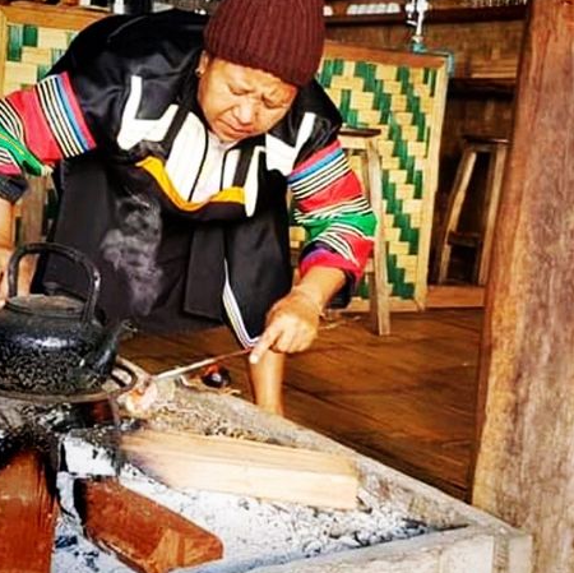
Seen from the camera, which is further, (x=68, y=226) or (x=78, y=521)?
(x=68, y=226)

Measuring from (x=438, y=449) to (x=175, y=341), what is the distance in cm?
152

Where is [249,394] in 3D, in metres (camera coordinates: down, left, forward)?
(0.32, 0.11, 3.58)

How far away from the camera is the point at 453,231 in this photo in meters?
5.92

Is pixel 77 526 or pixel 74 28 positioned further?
pixel 74 28

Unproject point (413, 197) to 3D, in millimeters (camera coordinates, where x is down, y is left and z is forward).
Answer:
(-387, -550, 5158)

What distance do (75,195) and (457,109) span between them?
4.37 metres

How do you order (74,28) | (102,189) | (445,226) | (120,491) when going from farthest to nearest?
1. (445,226)
2. (74,28)
3. (102,189)
4. (120,491)

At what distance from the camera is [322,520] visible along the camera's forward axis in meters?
2.09

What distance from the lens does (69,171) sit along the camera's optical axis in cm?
264

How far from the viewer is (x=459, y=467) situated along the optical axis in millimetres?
2959

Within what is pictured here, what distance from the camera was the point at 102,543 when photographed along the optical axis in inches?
74.9

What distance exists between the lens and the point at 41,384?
6.26 feet

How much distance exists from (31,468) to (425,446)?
144 cm

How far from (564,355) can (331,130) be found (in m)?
0.86

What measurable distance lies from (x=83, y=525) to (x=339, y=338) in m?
2.71

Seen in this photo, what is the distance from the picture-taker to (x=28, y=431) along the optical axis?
7.13ft

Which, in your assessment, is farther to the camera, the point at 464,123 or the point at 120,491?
the point at 464,123

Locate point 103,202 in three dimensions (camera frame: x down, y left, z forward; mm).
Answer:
(-188, 409, 2675)

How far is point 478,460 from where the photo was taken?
2.08 meters

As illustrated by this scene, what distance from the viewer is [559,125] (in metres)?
1.93

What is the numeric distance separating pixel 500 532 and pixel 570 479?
15cm

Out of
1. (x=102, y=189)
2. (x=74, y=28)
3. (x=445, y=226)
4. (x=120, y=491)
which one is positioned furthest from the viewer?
(x=445, y=226)
